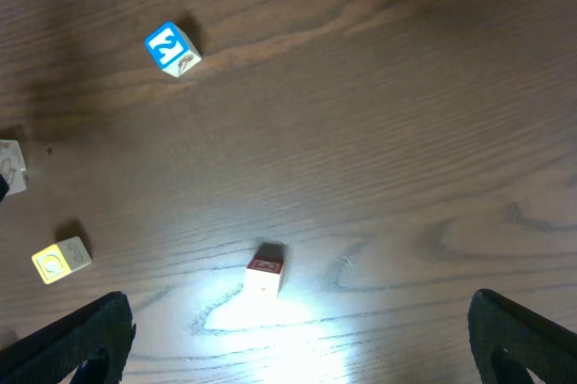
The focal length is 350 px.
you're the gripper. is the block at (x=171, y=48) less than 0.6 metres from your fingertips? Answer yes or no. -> yes
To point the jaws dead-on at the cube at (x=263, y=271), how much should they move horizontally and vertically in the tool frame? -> Left by 2.8 centimetres, then down by 11.5 centimetres.
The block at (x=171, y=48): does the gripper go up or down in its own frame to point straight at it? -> Up.
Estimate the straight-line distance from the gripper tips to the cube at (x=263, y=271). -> 20.7 centimetres.
